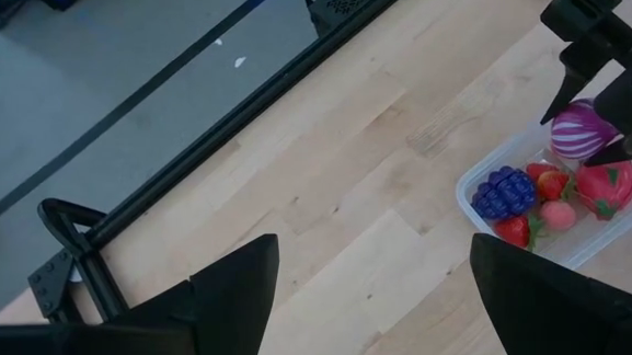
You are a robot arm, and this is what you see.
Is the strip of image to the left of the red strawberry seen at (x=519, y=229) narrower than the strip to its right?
no
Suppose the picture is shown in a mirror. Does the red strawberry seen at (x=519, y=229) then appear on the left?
yes
